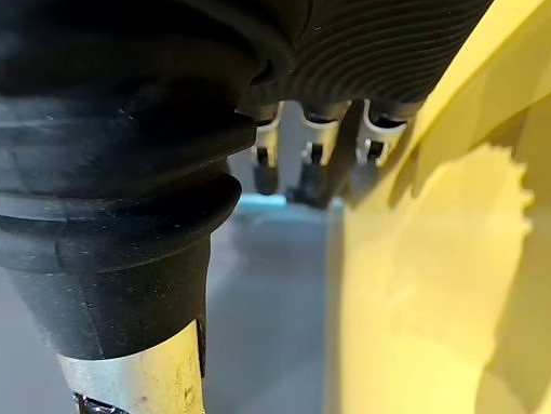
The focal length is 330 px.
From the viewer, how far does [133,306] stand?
2.54 inches

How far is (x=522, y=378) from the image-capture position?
13.3 cm

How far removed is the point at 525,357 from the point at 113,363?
6.17 inches

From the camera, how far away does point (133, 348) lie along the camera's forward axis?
6.9cm

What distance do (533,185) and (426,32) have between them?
0.102m

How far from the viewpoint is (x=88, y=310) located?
63 mm

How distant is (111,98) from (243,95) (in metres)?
0.026

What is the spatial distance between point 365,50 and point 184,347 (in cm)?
8.0

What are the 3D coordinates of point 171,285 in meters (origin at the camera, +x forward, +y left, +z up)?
(0.067, 0.022, -0.017)

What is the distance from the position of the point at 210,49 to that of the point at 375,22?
3.6 cm

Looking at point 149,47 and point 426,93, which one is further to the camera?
point 426,93

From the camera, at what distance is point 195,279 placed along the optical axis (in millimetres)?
72

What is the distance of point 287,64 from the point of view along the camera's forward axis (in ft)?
0.220

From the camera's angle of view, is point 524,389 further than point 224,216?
Yes

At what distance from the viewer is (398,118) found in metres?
0.117

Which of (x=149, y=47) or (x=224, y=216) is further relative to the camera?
(x=224, y=216)

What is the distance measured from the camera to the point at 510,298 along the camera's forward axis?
0.471 ft

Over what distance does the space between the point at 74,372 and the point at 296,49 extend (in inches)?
3.42

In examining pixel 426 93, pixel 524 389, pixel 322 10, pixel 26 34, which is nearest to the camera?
pixel 26 34

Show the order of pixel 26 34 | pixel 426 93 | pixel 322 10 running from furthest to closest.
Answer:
pixel 426 93, pixel 322 10, pixel 26 34

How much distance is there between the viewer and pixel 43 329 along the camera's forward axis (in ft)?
0.222

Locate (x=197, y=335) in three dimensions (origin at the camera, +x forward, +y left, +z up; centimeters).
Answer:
(8.0, 2.0, -3.2)

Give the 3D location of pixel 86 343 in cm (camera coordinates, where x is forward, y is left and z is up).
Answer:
(6.6, 4.0, -2.9)
